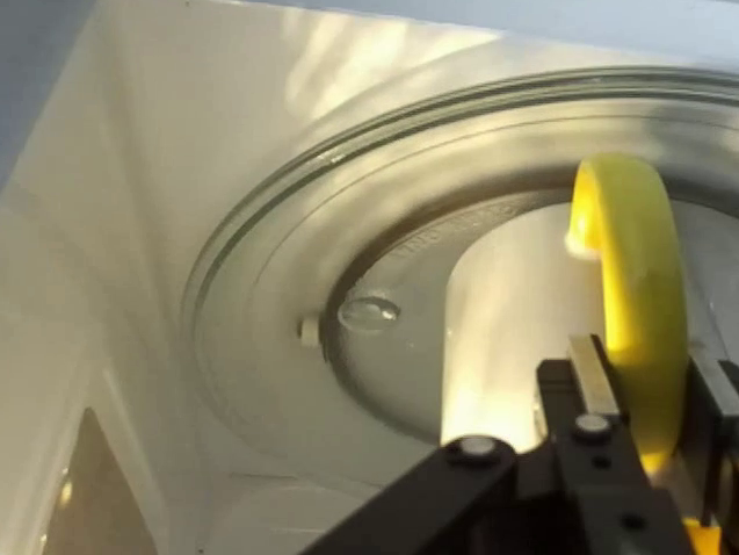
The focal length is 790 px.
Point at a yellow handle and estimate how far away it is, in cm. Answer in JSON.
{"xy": [623, 229], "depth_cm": 16.1}
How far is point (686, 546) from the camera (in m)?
0.092
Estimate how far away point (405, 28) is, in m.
0.188
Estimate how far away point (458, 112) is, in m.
0.195
